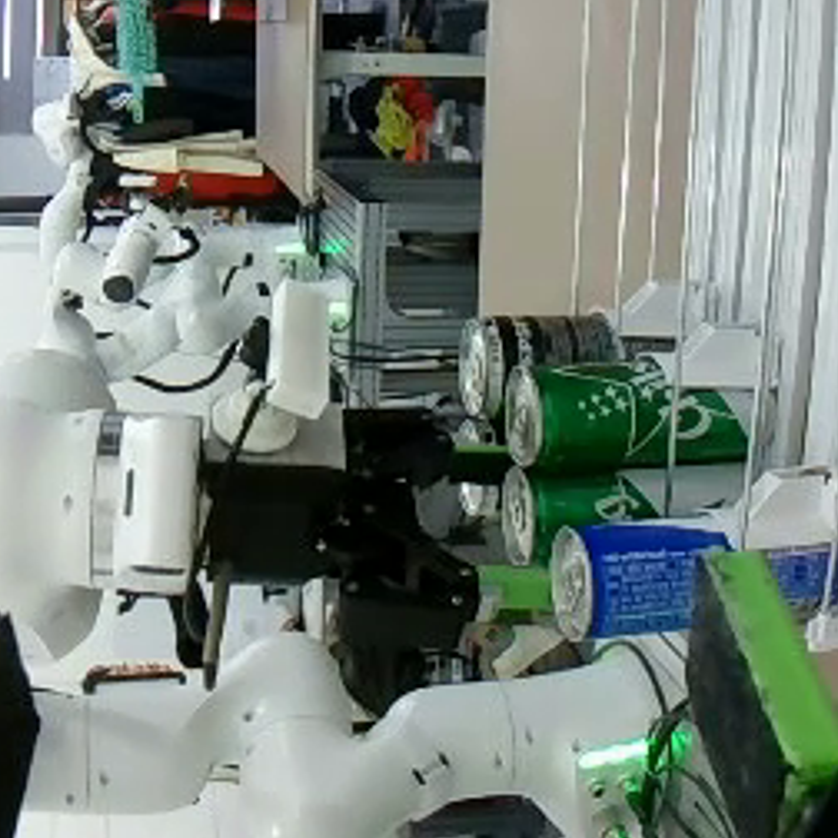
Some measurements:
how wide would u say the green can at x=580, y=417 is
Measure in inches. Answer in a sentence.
It's about 2.0 inches across.
